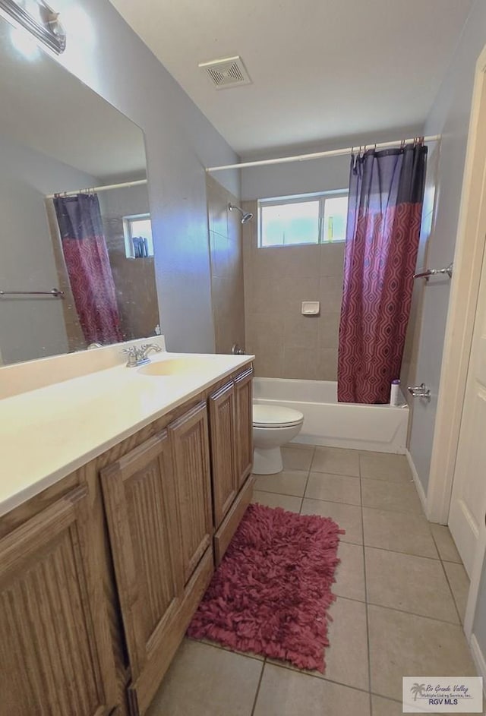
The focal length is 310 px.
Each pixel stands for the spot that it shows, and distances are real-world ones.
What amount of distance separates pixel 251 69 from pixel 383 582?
8.56 ft

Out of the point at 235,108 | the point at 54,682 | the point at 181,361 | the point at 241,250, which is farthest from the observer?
the point at 241,250

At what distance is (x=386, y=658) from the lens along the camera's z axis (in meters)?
1.02

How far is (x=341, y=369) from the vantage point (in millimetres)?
2449

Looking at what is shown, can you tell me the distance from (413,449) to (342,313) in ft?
3.54

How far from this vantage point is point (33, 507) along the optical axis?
20.7 inches

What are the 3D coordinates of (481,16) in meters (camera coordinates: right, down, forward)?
(0.96, -1.38, 1.25)

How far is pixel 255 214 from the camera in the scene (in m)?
2.93

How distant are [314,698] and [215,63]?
2698mm

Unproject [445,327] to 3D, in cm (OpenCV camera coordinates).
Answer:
(97, -15, 149)

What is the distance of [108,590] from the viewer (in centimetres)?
70

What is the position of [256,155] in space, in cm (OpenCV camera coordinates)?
(12, -182, 277)

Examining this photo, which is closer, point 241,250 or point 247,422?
point 247,422

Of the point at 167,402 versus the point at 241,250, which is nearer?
the point at 167,402

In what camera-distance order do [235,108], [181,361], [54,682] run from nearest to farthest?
[54,682]
[181,361]
[235,108]

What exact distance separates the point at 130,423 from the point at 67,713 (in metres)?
0.57

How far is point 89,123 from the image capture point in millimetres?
1270

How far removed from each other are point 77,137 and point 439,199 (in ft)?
6.07

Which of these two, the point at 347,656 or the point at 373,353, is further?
the point at 373,353

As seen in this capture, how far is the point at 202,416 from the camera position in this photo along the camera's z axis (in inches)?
43.8

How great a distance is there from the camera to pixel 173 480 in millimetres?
936

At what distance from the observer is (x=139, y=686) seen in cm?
81

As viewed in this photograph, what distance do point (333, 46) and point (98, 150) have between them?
1.31 meters
